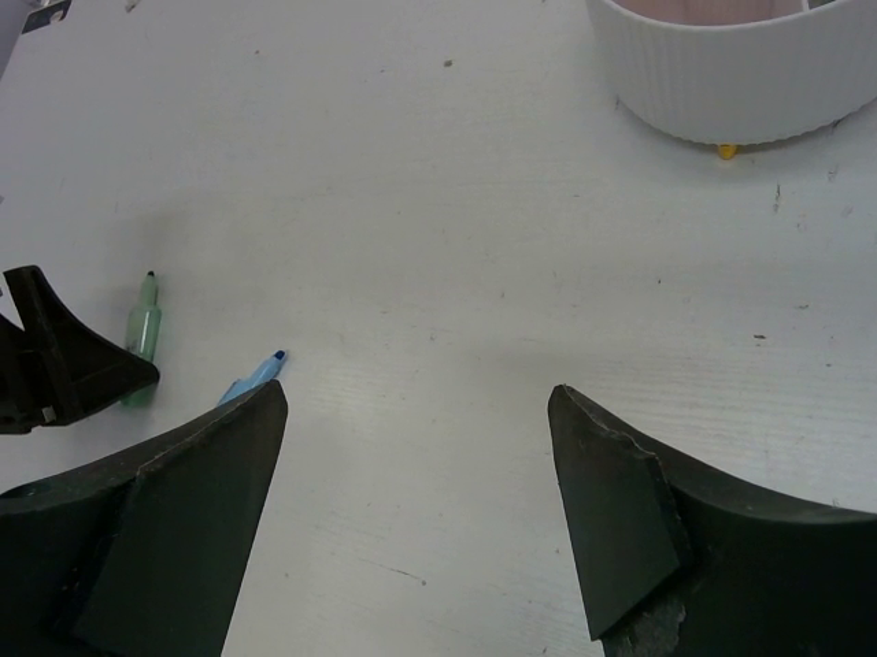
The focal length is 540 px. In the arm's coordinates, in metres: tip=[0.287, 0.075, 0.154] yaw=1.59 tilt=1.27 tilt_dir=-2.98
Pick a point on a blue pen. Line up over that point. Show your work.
Blue pen: pixel (272, 366)
Going straight down, the gripper lands at: (548, 457)
Offset right in the image ≈ -0.177 m
Offset up in the image ≈ 0.067 m
Image right, in the arm's axes = (cos(yaw), sin(yaw)) = (cos(1.59), sin(1.59)) = (-0.019, 1.000)
Image up, in the arm's axes = (-sin(yaw), cos(yaw)) = (-1.000, -0.019)
Move = offset right · image right + offset up · image up = -0.177 · (-0.019, 1.000) + 0.067 · (-1.000, -0.019) = (-0.064, -0.178) m
New position = tip + move = (0.287, 0.075) + (-0.064, -0.178) = (0.223, -0.103) m
Distance to move = √((-0.064)² + (-0.178)²) = 0.189 m
Lined up already (within 0.02 m)? 0.189 ≥ 0.02, so no
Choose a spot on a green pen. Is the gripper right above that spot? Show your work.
Green pen: pixel (144, 320)
Going straight down, the gripper lands at: (548, 457)
Offset right in the image ≈ -0.310 m
Offset up in the image ≈ 0.120 m
Image right, in the arm's axes = (cos(yaw), sin(yaw)) = (cos(1.59), sin(1.59)) = (-0.019, 1.000)
Image up, in the arm's axes = (-sin(yaw), cos(yaw)) = (-1.000, -0.019)
Move = offset right · image right + offset up · image up = -0.310 · (-0.019, 1.000) + 0.120 · (-1.000, -0.019) = (-0.114, -0.312) m
New position = tip + move = (0.287, 0.075) + (-0.114, -0.312) = (0.173, -0.237) m
Distance to move = √((-0.114)² + (-0.312)²) = 0.332 m
Lined up (within 0.02 m)? 0.332 ≥ 0.02, so no
